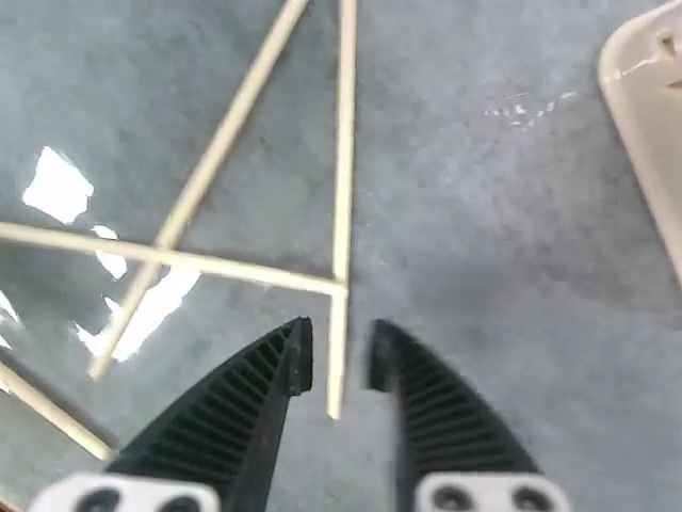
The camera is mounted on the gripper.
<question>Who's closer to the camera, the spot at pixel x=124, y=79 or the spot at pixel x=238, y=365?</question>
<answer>the spot at pixel x=238, y=365</answer>
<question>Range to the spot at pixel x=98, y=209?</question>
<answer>approx. 18.6 centimeters</answer>
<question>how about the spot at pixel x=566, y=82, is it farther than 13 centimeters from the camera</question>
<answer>yes</answer>
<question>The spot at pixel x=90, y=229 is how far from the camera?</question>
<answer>approx. 18.7 centimeters</answer>
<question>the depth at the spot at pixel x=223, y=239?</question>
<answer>approx. 19.0 centimeters</answer>
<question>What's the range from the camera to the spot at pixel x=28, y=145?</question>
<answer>approx. 18.2 centimeters</answer>
